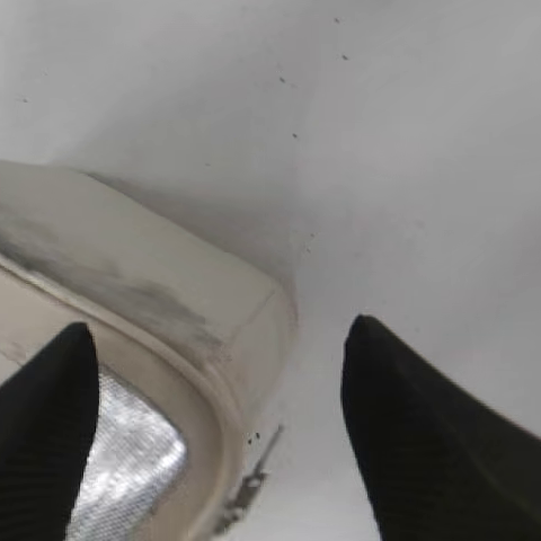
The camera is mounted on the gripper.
Q: Please give the horizontal and the vertical move that line up the jaws with the metal slider near (247, 490).
A: 1.5 centimetres right / 16.0 centimetres down
Q: Is the metal slider near (247, 490) beyond where the jaws end up after a 7 centimetres advance along their pointing direction? Write 1 for yes and 0 for no.
A: 1
